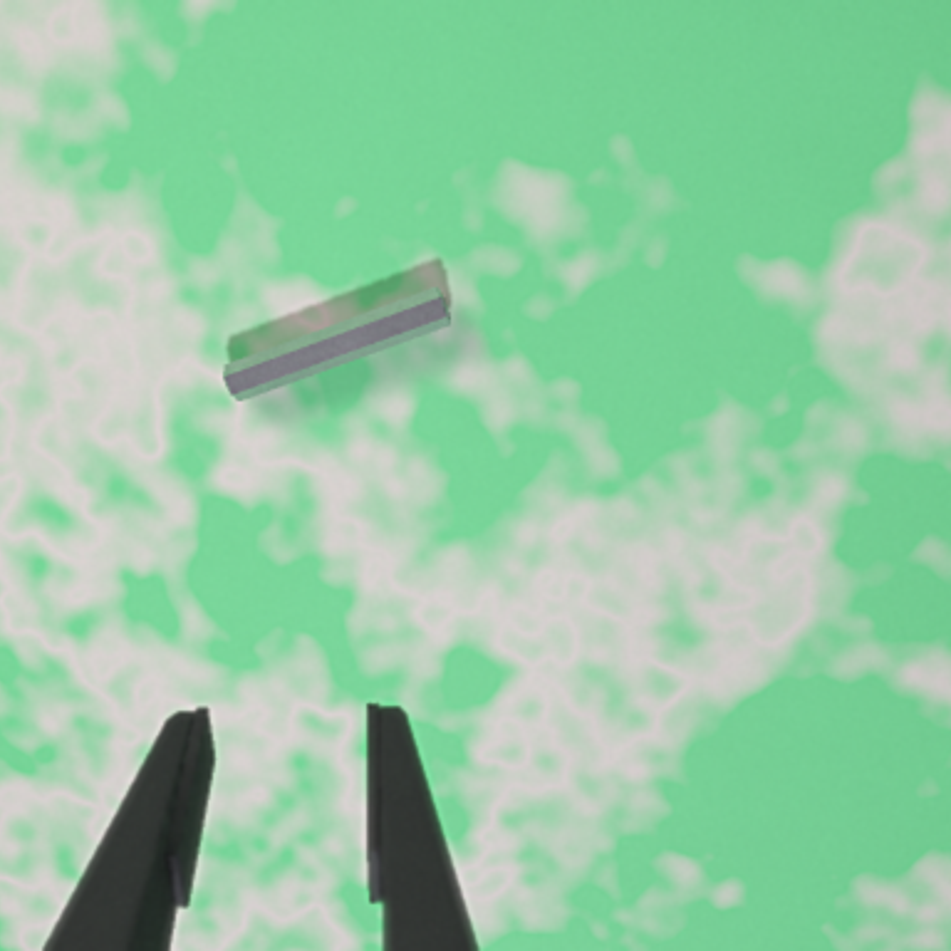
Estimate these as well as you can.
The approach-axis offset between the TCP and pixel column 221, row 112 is 11.7 centimetres.
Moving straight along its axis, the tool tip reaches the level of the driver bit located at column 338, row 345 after 9.6 centimetres.
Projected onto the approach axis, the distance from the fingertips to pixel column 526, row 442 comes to 9.3 centimetres.
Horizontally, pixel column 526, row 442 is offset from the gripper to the right.
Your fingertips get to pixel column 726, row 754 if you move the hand 8.2 centimetres to the right, 7.8 centimetres down and 7.0 centimetres forward.
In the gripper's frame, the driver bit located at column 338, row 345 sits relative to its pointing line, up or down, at 0.3 centimetres up.
